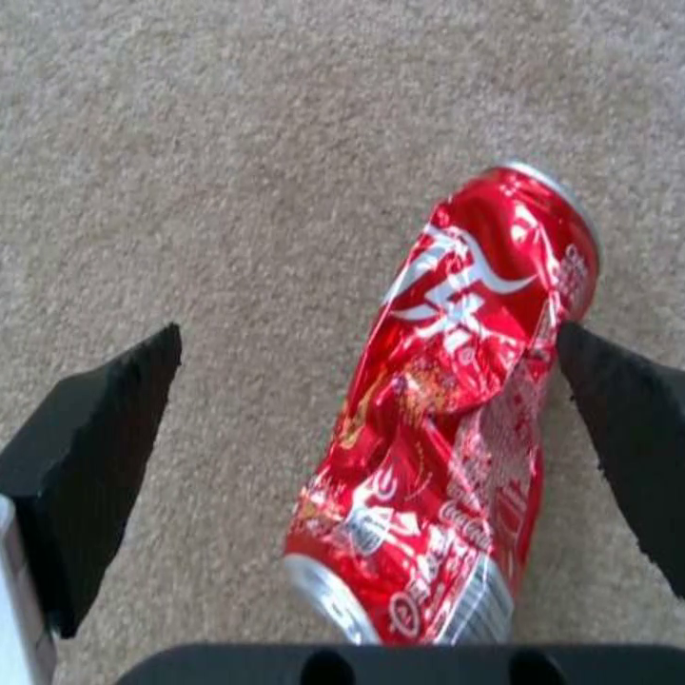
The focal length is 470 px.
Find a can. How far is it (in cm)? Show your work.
Pixel: (447, 410)
Opposite edges: (352, 381), (540, 429)
Apparent size = √((540 - 352)² + (429 - 381)²) = 194 px
True size ≈ 6.6 cm
Distance = focal length · true size / apparent size = 470 · 6.6 / 194 = 16.0 cm
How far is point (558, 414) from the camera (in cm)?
18.7
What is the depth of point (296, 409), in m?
0.19
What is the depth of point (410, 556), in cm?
13.7
